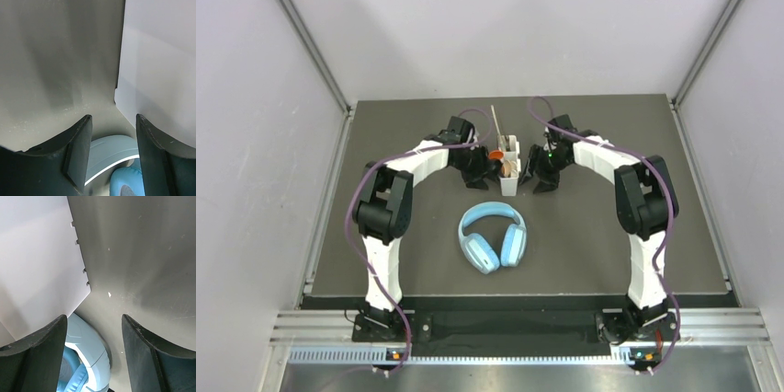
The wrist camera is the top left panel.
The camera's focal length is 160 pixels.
Prompt: What's the camera depth reading for pixel [170, 135]?
A. 42.9 cm
B. 27.7 cm
C. 17.9 cm
D. 11.6 cm
Response: D.

Prompt: Could you estimate how far the caddy wall near [177, 71] is from the camera?
A. 9.4 cm
B. 5.0 cm
C. 1.4 cm
D. 2.6 cm
Response: A.

Prompt: Work out how far pixel [23, 127] is from the camera's viewpoint.
A. 8.5 cm
B. 14.6 cm
Response: B.

Prompt: Is pixel [137, 127] further away from the camera than pixel [64, 42]?
A. No
B. Yes
Response: B.

